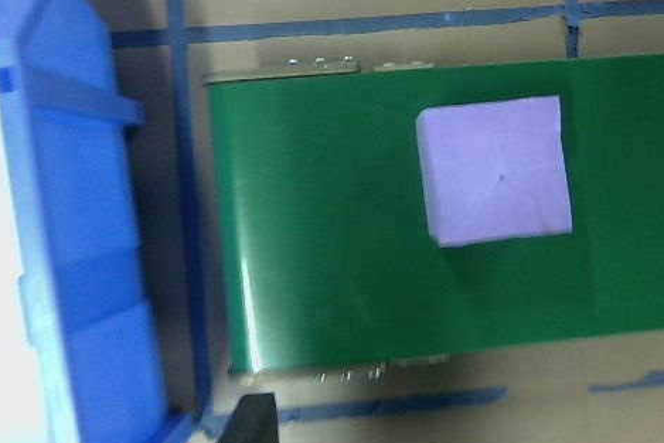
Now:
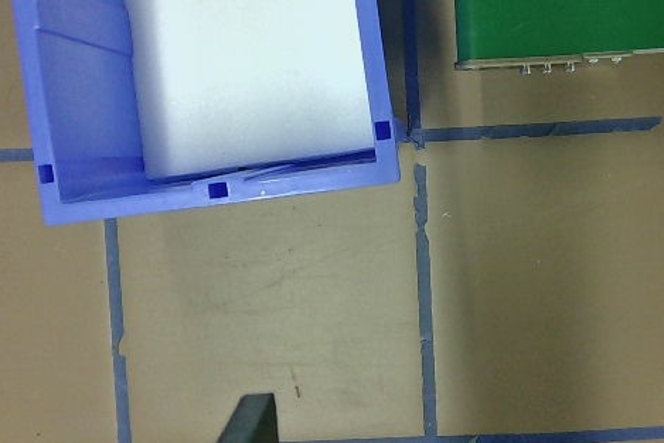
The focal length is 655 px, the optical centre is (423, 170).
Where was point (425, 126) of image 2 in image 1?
[219, 411]
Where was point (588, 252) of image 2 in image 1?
out of view
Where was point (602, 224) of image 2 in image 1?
out of view
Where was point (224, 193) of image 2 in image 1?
out of view
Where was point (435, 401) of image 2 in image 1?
out of view
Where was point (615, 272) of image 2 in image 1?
out of view
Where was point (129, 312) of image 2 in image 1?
out of view
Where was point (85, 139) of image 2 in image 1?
out of view
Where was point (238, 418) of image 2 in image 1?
on the gripper
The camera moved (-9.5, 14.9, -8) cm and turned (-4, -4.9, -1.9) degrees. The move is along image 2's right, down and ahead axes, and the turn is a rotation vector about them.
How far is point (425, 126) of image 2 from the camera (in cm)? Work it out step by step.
Same point in image 1: (219, 411)
Lens distortion: small
With the camera's turn undone = (219, 411) rotated by (4, 4.9, 1.9) degrees = (276, 350)
Disparity in y = 350 − 126 = 224 px
Pixels from centre = 350 − 170 = 180 px
Depth = (focal length × move down − pixels from centre × move ahead) / disparity = (655 × 14.9 − 180 × (-8)) / 224 = (9759.5 − (-1440)) / 224 = 11199.5 / 224 = 50.0 cm
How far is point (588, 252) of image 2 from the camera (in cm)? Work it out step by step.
Same point in image 1: out of view, so can't triangulate
Estimated depth ≈ 50.1 cm
